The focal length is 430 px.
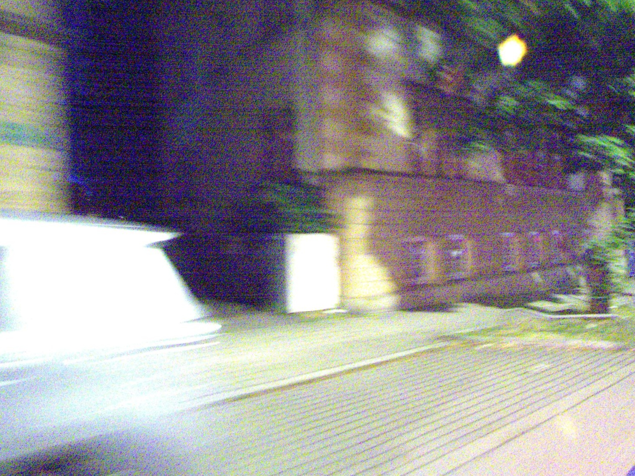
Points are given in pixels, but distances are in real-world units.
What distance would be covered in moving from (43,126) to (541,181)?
42.3 feet

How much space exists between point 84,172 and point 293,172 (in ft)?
64.6

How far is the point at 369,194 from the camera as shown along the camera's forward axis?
8274 mm

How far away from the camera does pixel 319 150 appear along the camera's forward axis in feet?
28.5

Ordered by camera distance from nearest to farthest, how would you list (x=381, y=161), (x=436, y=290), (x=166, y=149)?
(x=381, y=161)
(x=436, y=290)
(x=166, y=149)

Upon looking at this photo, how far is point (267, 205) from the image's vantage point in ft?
29.0

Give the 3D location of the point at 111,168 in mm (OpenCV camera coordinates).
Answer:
(-11279, -3626, 23411)

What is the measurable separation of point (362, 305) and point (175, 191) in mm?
9683

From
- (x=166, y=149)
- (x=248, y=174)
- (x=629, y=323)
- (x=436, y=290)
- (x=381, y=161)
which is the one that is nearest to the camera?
(x=629, y=323)

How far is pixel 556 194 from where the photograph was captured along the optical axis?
13.3 metres

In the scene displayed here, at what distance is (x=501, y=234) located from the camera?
11.3m

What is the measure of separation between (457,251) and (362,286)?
11.1ft

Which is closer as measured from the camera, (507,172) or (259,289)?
(259,289)

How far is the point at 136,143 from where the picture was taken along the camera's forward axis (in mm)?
23711

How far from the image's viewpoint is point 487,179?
1069 centimetres

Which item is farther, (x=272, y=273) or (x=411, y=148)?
(x=411, y=148)

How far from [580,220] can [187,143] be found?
13254 millimetres

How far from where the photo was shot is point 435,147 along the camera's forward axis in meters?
9.45

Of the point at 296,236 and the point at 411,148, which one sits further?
the point at 411,148

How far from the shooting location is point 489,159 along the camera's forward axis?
11.0 metres

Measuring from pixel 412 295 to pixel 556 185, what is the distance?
737 cm

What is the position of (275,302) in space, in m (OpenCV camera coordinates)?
(-0.79, 1.19, 8.16)

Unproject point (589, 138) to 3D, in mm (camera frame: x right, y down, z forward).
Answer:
(4471, -1569, 7107)
